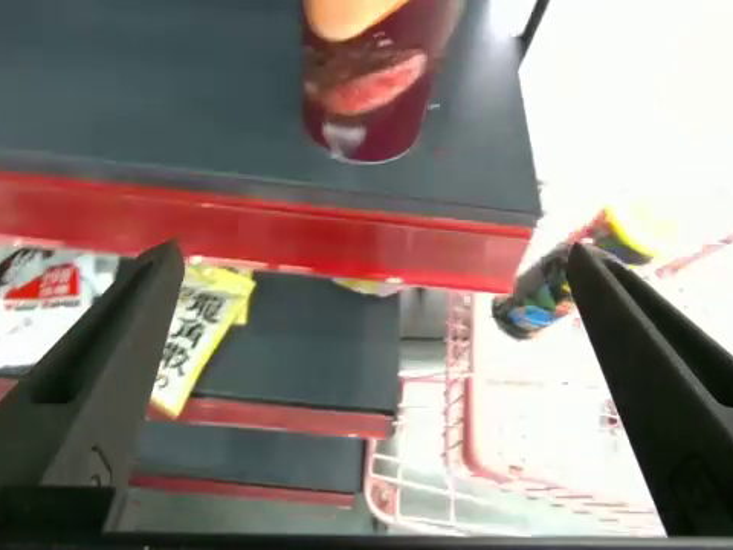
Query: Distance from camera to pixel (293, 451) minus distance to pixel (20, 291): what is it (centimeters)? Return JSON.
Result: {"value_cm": 36.0}
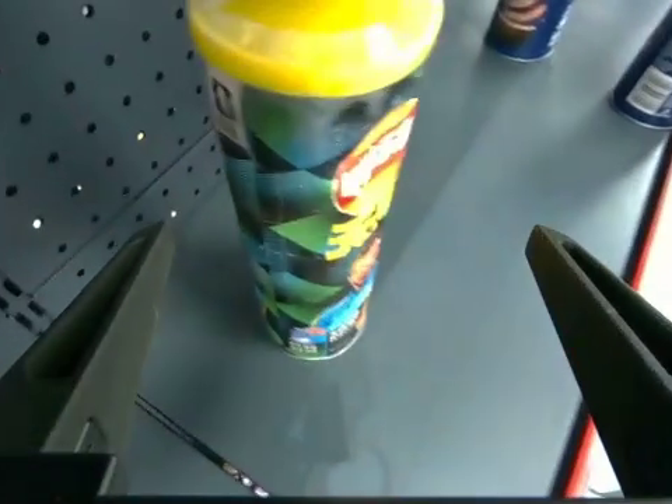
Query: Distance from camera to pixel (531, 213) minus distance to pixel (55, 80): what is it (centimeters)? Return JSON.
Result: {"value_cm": 14.0}
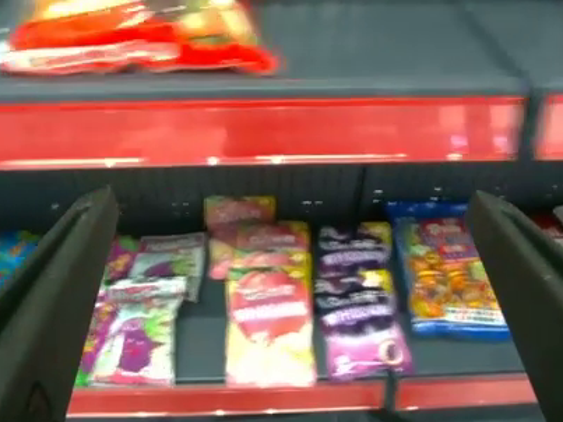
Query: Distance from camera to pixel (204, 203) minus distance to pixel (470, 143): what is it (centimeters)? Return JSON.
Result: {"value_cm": 43.5}
